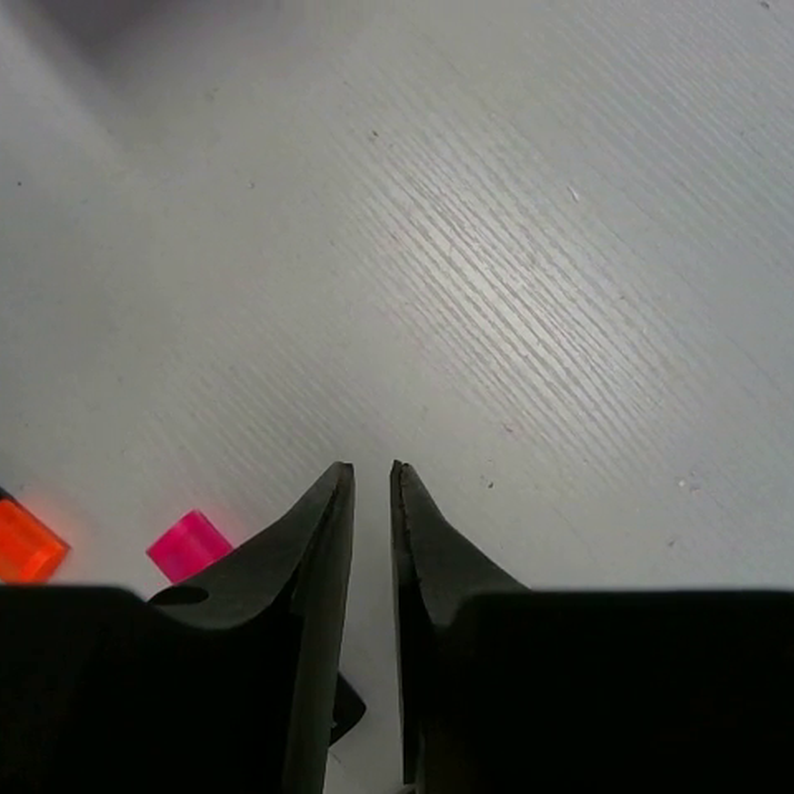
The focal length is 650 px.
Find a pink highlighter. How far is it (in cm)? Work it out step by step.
Position in the image: (191, 545)
Endpoints: (164, 571), (213, 528)
Apparent size = sqrt((213 - 164)^2 + (571 - 528)^2) = 65 px
Physical size ≈ 2.5 cm
Depth = focal length * physical size / apparent size = 650 * 2.5 / 65 = 25.0 cm
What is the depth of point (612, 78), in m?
0.25
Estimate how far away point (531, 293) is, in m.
0.26
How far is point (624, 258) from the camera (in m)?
0.25
